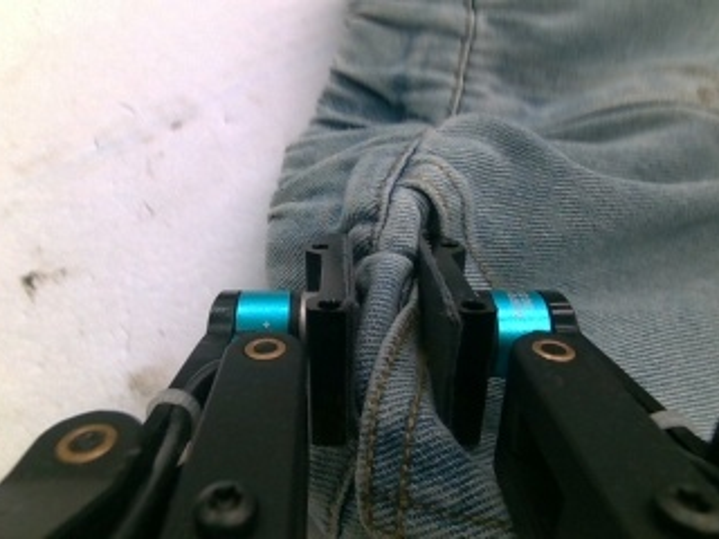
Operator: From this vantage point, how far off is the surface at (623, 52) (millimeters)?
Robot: 198
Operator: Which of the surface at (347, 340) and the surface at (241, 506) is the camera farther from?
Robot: surface at (347, 340)
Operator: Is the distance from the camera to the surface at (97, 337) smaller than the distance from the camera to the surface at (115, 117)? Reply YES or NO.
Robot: YES.
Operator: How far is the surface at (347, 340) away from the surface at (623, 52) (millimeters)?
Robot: 185
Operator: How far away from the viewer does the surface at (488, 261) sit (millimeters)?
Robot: 138
